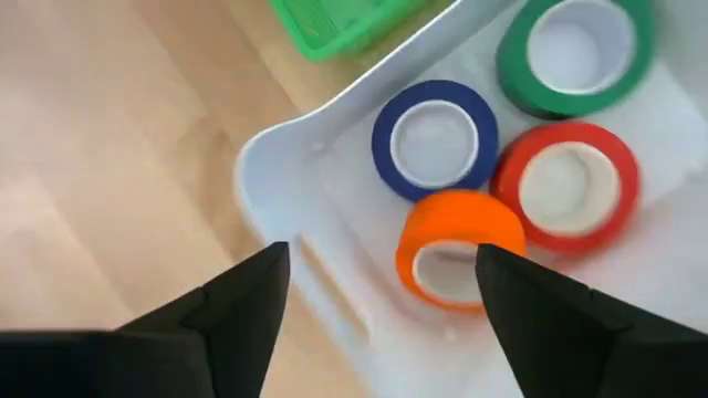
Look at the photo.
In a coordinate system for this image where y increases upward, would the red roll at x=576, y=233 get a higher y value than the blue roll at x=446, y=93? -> no
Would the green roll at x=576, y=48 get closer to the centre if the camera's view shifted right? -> yes
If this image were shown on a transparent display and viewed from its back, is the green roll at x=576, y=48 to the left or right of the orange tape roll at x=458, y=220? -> left
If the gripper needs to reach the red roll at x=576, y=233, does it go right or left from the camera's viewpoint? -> right
